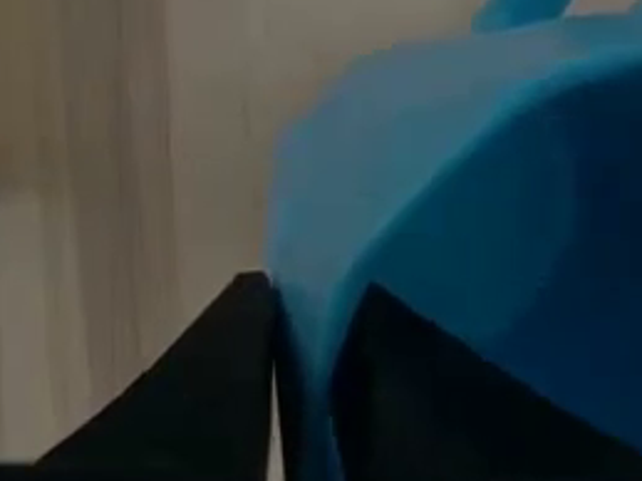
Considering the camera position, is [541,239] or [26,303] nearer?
[541,239]

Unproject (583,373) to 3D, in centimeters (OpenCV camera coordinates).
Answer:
(4.8, 2.4, 15.7)

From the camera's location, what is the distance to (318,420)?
0.09 m

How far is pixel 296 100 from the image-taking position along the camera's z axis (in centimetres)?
19.0

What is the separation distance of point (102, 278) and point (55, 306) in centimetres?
1.4

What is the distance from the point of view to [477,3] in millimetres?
185

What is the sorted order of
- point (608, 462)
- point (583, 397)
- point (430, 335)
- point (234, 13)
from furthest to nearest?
point (234, 13) > point (583, 397) > point (430, 335) > point (608, 462)

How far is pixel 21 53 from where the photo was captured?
190mm

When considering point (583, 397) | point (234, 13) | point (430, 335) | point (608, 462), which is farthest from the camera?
point (234, 13)

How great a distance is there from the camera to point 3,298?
0.656 ft

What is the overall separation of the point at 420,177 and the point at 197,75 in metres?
0.12

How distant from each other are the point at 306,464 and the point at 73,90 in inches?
5.23

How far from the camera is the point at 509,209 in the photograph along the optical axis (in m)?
0.17

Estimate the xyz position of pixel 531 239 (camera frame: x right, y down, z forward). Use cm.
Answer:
(4.3, -0.1, 17.0)

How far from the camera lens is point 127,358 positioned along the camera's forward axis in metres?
0.20

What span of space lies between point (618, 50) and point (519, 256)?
89 mm

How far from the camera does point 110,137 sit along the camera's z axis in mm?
193

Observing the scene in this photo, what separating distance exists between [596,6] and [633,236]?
2.33 inches

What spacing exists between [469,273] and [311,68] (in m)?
0.06

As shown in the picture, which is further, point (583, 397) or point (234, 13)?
point (234, 13)

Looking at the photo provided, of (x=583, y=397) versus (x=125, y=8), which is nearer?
(x=583, y=397)

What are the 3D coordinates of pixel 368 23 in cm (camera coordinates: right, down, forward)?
(1.1, -5.1, 18.7)

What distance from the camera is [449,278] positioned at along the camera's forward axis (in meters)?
0.17
